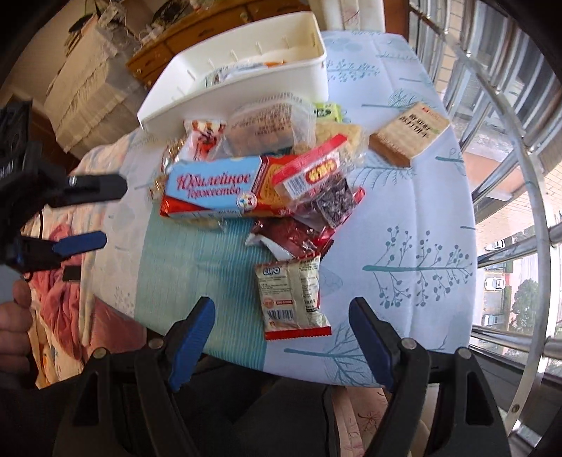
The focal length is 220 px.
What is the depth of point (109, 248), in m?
0.334
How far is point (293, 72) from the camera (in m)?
0.194
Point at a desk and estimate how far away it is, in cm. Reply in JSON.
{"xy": [422, 211], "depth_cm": 19.8}
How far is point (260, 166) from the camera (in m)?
0.203
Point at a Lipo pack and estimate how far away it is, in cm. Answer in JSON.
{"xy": [293, 297], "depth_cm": 19.6}
